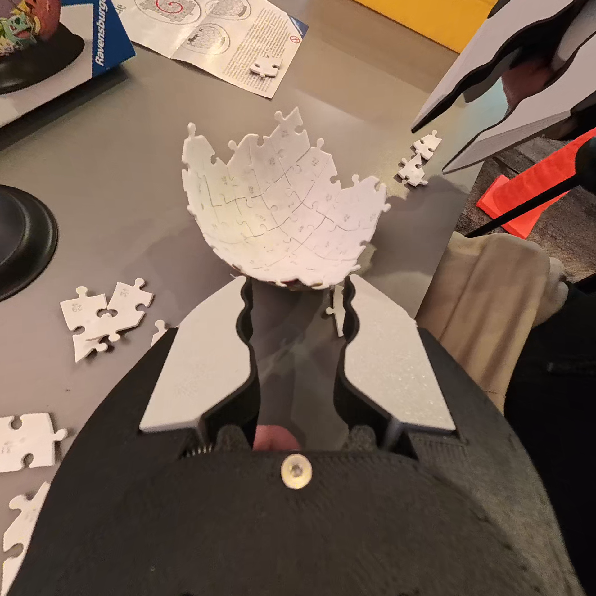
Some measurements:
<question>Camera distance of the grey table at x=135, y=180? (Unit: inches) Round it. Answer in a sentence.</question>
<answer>The z-distance from the camera to the grey table at x=135, y=180 is 8 inches.</answer>
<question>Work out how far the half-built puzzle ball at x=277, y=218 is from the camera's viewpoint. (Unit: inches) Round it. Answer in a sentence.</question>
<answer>The distance between the lens and the half-built puzzle ball at x=277, y=218 is 7 inches.</answer>
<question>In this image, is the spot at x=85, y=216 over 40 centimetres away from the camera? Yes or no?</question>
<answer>no</answer>
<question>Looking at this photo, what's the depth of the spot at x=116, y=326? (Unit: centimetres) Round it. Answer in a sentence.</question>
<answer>The camera is separated from the spot at x=116, y=326 by 16 centimetres.</answer>
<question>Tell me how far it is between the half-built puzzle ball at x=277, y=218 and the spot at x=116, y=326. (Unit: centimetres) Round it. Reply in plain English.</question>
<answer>Straight-line distance, the half-built puzzle ball at x=277, y=218 to the spot at x=116, y=326: 13 centimetres.</answer>
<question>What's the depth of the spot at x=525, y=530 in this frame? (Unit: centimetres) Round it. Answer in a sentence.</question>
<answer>In camera coordinates, the spot at x=525, y=530 has a depth of 4 centimetres.</answer>
